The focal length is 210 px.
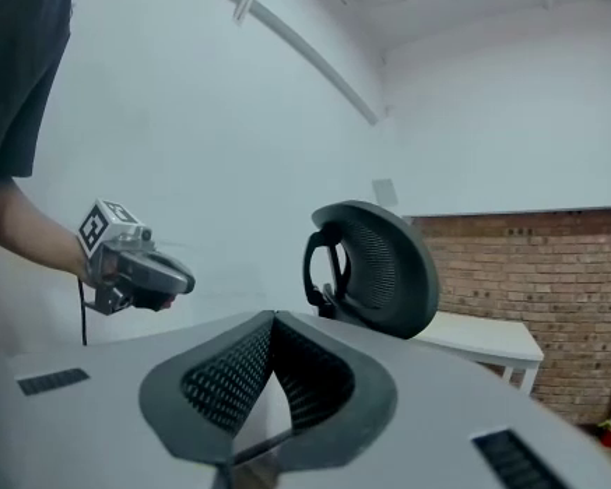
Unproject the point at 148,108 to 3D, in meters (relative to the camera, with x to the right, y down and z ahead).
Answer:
(-0.456, -0.390, 0.440)

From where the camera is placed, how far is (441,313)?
1.342 meters

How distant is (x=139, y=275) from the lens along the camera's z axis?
0.720 ft

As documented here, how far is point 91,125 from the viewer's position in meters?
0.336

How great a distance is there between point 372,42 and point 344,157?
56.69 inches

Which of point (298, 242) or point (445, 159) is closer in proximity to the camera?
point (298, 242)

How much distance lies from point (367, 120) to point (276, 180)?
110.9 cm

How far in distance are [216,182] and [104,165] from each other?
0.342 m

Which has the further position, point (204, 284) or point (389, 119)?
point (389, 119)

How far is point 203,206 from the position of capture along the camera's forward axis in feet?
2.017

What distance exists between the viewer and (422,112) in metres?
1.431

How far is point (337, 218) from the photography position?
12.13 inches

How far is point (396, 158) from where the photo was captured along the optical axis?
1547mm

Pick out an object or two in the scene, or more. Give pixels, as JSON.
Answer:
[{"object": "desk", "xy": [491, 337]}]

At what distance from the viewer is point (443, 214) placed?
136.5 cm

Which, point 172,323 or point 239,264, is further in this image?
point 239,264

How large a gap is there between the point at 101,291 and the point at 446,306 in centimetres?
177.6

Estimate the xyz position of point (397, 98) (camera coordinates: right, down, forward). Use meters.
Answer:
(0.852, -1.250, 1.546)
